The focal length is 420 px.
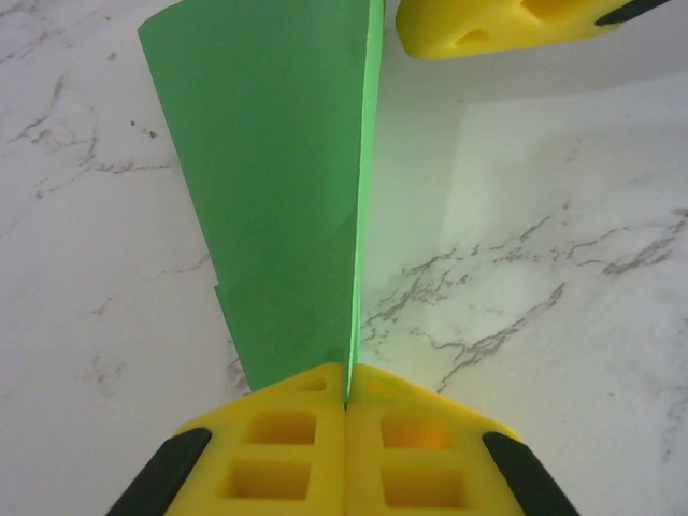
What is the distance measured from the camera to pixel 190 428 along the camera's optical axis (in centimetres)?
6.5

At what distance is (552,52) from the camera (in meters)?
0.13

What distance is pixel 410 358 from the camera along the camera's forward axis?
102 mm

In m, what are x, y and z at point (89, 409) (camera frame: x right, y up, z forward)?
(-0.067, -0.041, 0.111)

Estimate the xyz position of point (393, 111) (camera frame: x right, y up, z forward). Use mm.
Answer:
(16, 44, 127)

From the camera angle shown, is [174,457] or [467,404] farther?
[467,404]

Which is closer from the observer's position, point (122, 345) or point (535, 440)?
point (535, 440)

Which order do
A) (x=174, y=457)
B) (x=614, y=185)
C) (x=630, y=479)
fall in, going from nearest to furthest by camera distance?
(x=174, y=457) → (x=630, y=479) → (x=614, y=185)

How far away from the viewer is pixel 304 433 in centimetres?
7.2

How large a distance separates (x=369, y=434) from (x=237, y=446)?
2.0cm

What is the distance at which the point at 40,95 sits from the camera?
0.16 metres

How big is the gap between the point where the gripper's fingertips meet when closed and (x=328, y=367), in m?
0.01

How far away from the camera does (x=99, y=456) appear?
0.11 meters

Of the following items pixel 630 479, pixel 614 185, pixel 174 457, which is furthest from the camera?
pixel 614 185

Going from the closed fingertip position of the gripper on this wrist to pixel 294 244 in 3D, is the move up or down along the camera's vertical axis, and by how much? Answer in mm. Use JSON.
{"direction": "up", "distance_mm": 33}

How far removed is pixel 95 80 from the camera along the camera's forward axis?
154 mm

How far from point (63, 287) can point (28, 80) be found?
9.2cm

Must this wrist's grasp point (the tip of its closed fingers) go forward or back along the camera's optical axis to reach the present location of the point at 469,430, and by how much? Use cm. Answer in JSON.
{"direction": "back", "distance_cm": 3.0}

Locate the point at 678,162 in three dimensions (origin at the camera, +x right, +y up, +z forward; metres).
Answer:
(0.087, 0.024, 0.108)

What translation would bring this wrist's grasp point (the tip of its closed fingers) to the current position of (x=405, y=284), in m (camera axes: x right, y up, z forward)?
(0.015, 0.022, 0.013)

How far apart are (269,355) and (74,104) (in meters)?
0.12

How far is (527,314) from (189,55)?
137mm

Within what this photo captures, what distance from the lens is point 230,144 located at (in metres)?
0.13

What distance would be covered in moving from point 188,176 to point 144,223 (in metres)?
0.02

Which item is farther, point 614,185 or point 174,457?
point 614,185

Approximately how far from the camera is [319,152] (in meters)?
0.12
